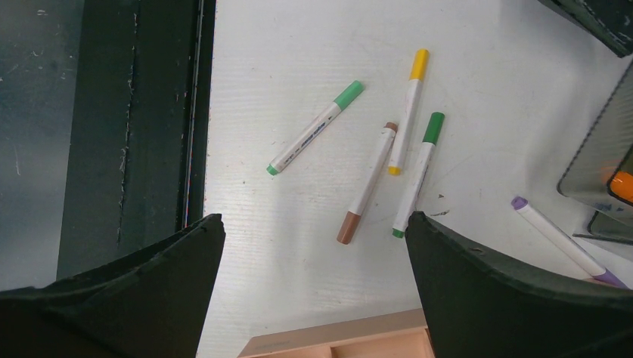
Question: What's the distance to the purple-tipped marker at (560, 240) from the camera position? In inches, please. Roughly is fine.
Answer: ~11 inches

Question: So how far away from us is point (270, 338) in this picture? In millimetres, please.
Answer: ~306 millimetres

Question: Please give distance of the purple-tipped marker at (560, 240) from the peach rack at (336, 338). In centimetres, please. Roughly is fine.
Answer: ~22 centimetres

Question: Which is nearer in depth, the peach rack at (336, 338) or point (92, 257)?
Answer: The peach rack at (336, 338)

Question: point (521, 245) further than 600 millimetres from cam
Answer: No

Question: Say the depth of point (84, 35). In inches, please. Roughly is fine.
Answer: ~14 inches

